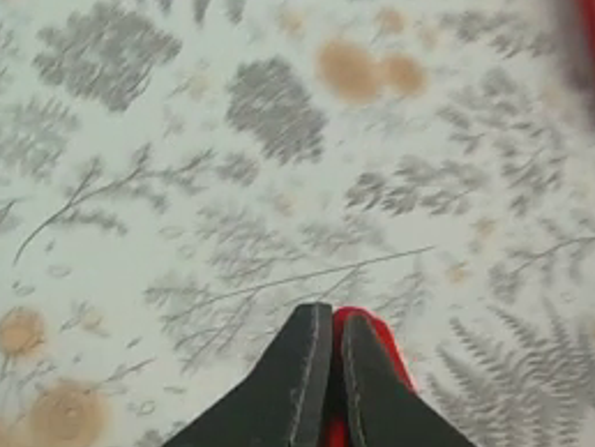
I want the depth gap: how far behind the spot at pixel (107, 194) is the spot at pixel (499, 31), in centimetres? My estimate is 18.7 centimeters.
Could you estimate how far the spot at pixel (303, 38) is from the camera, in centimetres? The camera is 50.1 centimeters from the spot at pixel (303, 38).
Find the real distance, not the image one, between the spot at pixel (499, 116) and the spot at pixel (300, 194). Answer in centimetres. About 16.8 centimeters.
